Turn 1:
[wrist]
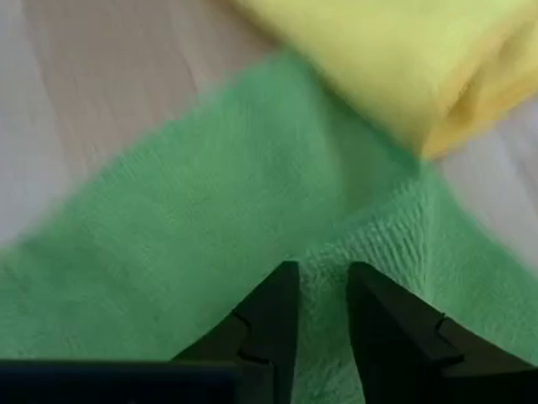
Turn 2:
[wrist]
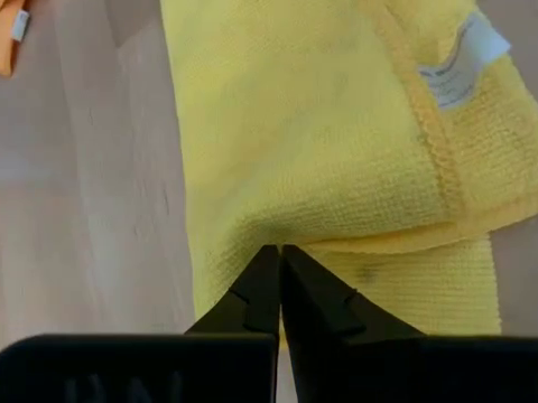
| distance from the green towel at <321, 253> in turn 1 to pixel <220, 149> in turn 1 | 5.1 cm. |
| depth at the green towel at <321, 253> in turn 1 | 12.0 cm. |
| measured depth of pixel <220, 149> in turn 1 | 14.3 cm. |
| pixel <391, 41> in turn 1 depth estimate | 13.2 cm. |
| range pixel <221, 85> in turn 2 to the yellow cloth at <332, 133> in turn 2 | 6.3 cm. |
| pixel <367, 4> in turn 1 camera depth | 13.8 cm. |
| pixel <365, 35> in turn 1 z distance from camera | 13.4 cm. |
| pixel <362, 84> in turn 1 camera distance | 13.3 cm. |
